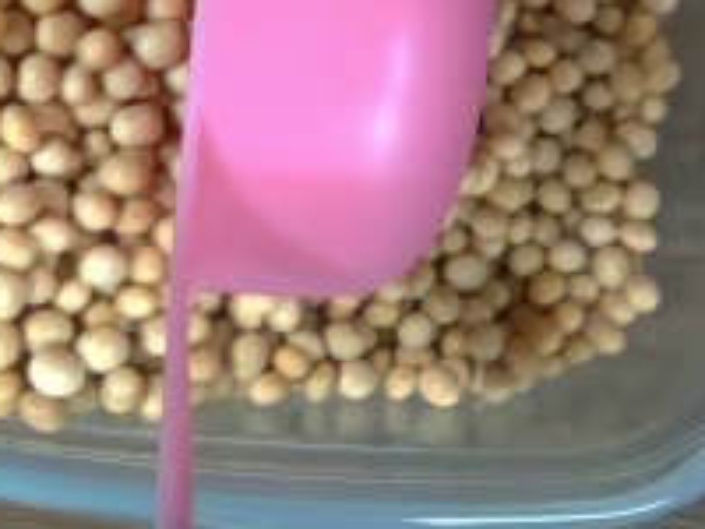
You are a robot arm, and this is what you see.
<question>Find the distance between the spot at (491, 82) and the camera. [inches] Digits only.</question>
<answer>8</answer>
<question>What's the camera's distance to the spot at (675, 315) in inches? Digits only.</question>
<answer>8</answer>
<question>Which is nearer to us in this shot, the spot at (484, 375) or the spot at (502, 488)?</question>
<answer>spot at (502, 488)</answer>
<question>How far away does the spot at (562, 520) sit from the point where this was shot in inches? Digits only.</question>
<answer>7</answer>
<question>What is the depth value of the spot at (417, 61) in inches? Digits only.</question>
<answer>5</answer>
<question>Depth to the spot at (685, 96), please. [inches] Digits only.</question>
<answer>8</answer>
<question>Distance from the spot at (491, 82) to the spot at (484, 375) in inches? Digits only.</question>
<answer>2</answer>
